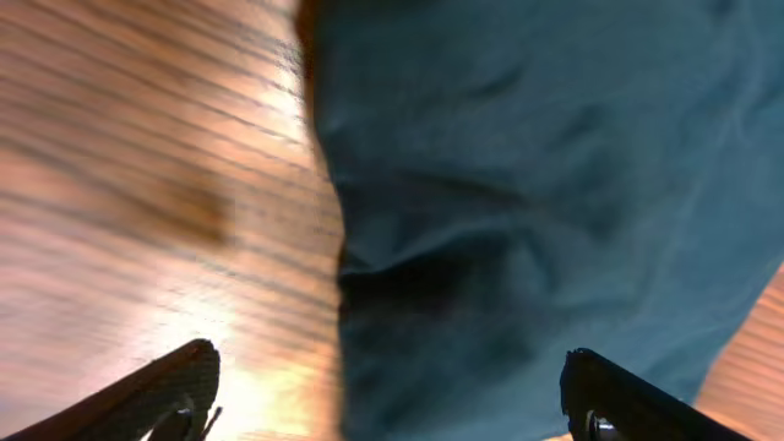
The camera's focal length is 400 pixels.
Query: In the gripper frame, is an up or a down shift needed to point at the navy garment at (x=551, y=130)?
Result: up
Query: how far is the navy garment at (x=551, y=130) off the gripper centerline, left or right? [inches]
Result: 1.8 in to the right
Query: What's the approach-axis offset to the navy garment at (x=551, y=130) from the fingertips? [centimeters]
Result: 4.4 cm
